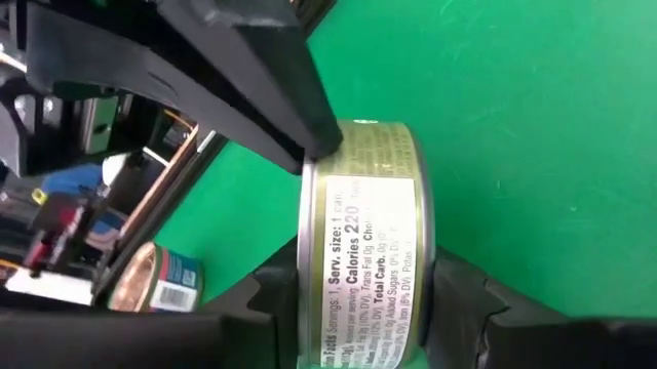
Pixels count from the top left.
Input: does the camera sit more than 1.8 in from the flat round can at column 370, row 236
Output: yes
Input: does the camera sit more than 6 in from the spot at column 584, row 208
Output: no
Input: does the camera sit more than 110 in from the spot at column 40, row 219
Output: no
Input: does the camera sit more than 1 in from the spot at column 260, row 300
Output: yes
